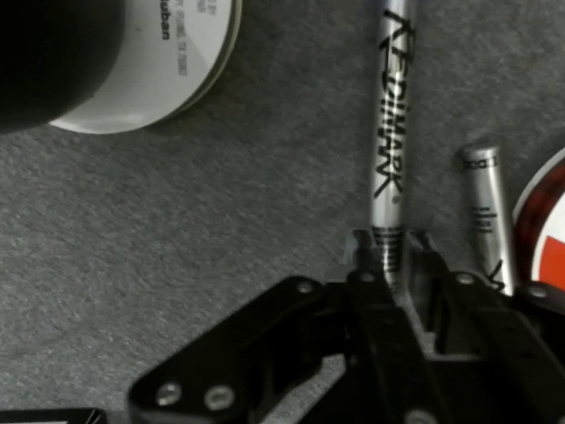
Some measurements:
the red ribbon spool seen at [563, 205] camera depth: 5.9 in.
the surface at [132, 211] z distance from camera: 7.5 in.
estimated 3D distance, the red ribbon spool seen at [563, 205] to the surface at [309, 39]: 4.5 in.
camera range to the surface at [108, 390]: 8.6 in.
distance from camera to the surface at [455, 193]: 7.0 in.
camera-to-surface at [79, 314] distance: 8.2 in.
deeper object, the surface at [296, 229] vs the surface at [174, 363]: The surface at [296, 229].
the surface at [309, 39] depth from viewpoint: 6.5 in.
